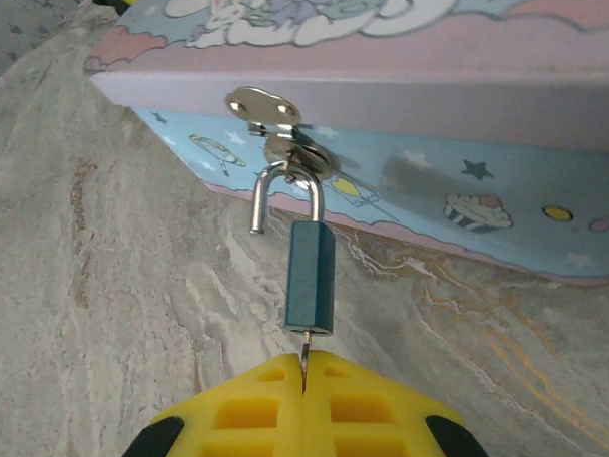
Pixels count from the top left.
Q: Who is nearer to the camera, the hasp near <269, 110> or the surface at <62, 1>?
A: the hasp near <269, 110>
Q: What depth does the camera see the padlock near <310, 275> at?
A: approximately 9.1 centimetres
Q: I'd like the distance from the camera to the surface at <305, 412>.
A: approximately 6.5 centimetres
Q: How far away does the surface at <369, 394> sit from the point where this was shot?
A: approximately 7.1 centimetres
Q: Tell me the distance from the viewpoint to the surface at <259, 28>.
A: approximately 9.7 centimetres
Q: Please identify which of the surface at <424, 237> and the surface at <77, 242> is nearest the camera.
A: the surface at <424, 237>
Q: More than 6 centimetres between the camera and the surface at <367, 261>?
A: yep
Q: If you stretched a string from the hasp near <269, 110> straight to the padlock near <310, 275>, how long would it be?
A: approximately 4.1 centimetres
